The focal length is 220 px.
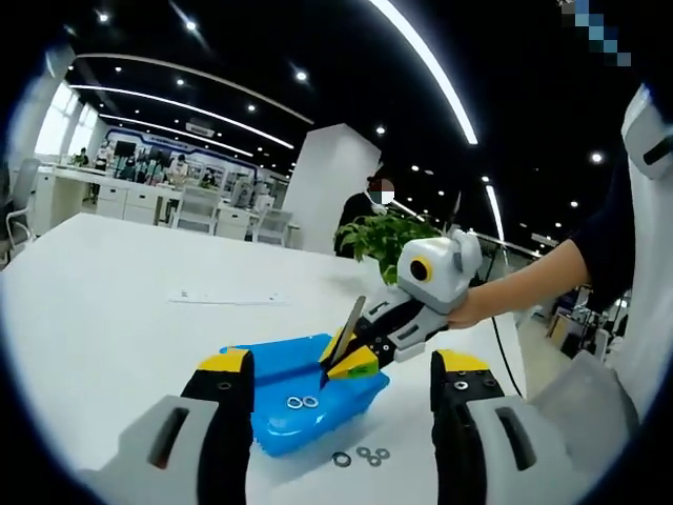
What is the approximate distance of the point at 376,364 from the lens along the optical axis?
0.616 ft

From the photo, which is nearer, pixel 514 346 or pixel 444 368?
pixel 444 368

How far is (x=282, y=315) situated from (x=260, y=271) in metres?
0.259

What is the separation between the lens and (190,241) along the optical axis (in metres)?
0.679

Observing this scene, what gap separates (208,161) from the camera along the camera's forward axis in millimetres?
4804

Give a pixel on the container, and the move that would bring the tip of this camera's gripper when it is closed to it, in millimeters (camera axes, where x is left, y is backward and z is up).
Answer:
[296,402], offset (56, -98, -117)

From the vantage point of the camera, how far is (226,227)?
7.753ft

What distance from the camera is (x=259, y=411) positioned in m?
0.179

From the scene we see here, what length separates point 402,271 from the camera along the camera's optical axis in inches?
9.49

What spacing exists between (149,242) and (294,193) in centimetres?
340.9

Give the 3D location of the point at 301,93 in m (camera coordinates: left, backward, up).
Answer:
(0.658, -2.937, 2.637)

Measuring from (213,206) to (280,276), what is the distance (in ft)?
6.476

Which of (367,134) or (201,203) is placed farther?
(367,134)

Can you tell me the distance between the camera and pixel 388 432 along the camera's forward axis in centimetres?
19.7

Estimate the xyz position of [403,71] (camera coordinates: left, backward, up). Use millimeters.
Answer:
(-746, -1921, 2179)

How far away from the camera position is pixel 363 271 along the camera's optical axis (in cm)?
120.3

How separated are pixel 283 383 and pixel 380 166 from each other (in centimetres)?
439.2

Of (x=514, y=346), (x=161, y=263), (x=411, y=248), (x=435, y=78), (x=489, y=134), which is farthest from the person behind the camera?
(x=489, y=134)
